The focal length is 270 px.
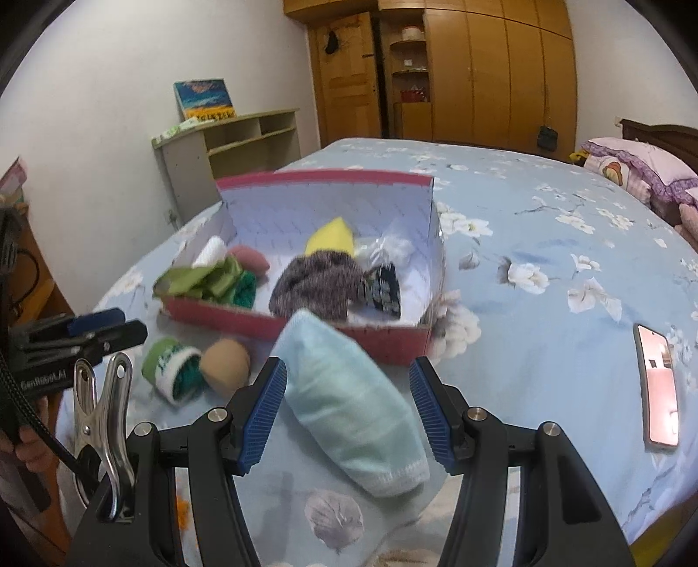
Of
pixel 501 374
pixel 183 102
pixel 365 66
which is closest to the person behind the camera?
pixel 501 374

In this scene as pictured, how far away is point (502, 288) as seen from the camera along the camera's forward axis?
240 millimetres

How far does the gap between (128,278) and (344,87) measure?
10.699ft

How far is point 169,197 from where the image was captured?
128.0 cm

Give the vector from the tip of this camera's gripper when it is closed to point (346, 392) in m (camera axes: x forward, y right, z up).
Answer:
(0.015, -0.003, -0.019)

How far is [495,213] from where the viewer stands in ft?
1.35

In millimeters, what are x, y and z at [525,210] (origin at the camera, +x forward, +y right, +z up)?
(426, 341, 161)

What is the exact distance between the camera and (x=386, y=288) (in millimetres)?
225

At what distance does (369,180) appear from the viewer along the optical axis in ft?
0.87

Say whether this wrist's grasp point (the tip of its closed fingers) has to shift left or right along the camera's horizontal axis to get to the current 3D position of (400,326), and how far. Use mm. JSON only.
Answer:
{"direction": "right", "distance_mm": 32}

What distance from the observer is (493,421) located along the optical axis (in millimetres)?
68

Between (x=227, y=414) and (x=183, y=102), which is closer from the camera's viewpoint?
(x=227, y=414)

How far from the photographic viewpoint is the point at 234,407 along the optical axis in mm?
78

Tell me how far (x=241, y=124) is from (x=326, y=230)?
1700mm

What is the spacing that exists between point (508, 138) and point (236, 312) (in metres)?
2.93

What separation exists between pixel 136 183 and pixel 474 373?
1.67 meters

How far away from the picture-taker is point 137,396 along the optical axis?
18.9cm

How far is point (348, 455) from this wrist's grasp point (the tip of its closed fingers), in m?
0.06

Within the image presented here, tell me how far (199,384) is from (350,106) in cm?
336.0

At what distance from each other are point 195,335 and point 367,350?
180mm

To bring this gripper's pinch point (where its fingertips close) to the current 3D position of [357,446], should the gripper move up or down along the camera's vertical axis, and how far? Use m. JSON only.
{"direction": "down", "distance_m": 0.051}

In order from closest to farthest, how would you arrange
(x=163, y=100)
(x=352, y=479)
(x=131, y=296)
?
(x=352, y=479) → (x=131, y=296) → (x=163, y=100)

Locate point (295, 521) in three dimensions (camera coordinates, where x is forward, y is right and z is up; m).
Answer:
(0.124, -0.035, -0.148)

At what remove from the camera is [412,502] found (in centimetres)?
12.5

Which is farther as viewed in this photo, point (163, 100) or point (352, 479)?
point (163, 100)

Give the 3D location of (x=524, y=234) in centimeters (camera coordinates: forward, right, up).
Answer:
(34.7, 27.2, 9.1)

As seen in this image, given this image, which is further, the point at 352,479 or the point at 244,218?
the point at 244,218
